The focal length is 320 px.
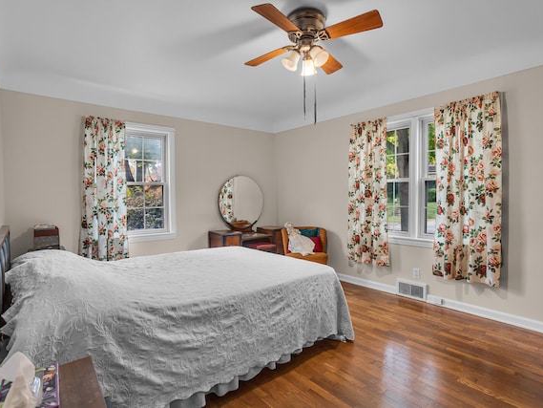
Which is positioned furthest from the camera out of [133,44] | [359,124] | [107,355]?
[359,124]

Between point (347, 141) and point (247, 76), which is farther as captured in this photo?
point (347, 141)

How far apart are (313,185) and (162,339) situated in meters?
3.60

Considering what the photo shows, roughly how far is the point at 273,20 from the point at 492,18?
1.69 m

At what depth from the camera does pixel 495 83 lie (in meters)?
3.04

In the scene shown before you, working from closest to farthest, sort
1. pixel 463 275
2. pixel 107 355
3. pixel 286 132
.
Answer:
pixel 107 355 < pixel 463 275 < pixel 286 132

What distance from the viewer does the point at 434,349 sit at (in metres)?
2.52

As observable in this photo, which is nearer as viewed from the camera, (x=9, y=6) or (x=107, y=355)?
(x=107, y=355)

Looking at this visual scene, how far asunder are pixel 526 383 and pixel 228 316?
2.02 meters

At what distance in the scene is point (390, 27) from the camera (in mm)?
2448

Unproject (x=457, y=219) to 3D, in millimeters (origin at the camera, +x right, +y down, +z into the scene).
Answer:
(1958, 160, 3263)

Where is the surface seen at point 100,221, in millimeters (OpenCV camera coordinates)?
(-2026, 204, 3806)

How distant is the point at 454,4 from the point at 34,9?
290cm

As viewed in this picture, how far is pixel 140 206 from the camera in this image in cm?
433

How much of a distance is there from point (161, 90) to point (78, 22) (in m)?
1.52

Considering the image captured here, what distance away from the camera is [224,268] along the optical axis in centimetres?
263

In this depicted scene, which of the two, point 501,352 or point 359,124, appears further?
point 359,124

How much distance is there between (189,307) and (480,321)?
287 cm

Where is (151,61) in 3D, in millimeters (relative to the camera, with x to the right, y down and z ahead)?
(-1163, -1379, 3093)

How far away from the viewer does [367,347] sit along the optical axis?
258 cm

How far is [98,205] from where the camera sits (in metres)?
3.81

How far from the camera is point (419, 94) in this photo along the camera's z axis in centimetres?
361

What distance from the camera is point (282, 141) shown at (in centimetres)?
545
